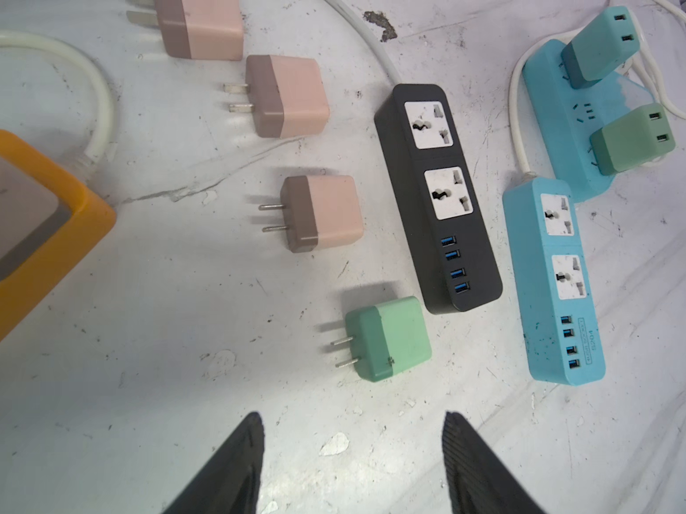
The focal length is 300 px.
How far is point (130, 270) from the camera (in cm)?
16.4
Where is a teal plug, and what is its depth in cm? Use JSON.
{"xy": [600, 45], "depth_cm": 25.9}
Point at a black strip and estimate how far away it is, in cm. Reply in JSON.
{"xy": [440, 197], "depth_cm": 21.8}
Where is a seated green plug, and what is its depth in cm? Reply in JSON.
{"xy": [632, 137], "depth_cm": 25.2}
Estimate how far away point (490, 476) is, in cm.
6.8
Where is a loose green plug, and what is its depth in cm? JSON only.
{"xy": [384, 339], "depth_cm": 18.1}
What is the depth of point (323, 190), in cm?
18.4
